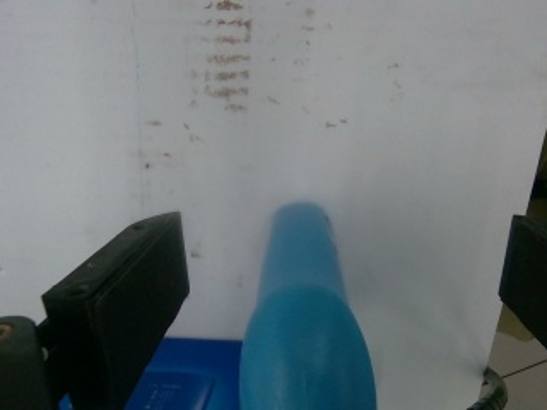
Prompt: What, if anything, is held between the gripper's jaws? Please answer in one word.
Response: Nothing

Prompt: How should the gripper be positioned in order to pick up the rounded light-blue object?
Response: The jaws should be placed on either side of the object and closed gently around it.

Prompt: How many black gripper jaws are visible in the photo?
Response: Two black gripper jaws are visible.

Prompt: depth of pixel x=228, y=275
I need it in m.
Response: 0.302

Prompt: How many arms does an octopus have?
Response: An octopus has eight arms.

